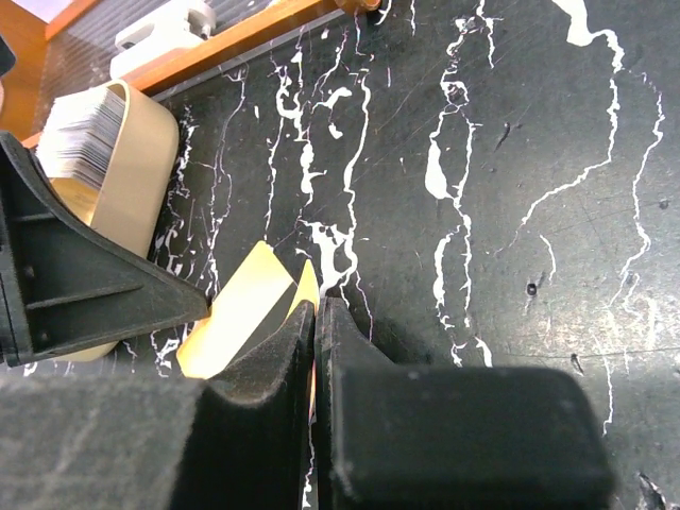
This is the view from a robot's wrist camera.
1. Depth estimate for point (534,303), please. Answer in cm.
Estimated at 13.6 centimetres.
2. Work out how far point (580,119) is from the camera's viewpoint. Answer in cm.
I'd say 14.2 centimetres.
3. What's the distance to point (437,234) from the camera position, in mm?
I'd estimate 163 millimetres.
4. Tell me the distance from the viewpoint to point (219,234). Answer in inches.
I'd say 9.5 inches.
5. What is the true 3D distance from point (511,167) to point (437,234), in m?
That's roughly 0.036 metres.
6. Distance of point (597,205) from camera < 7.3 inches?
Yes
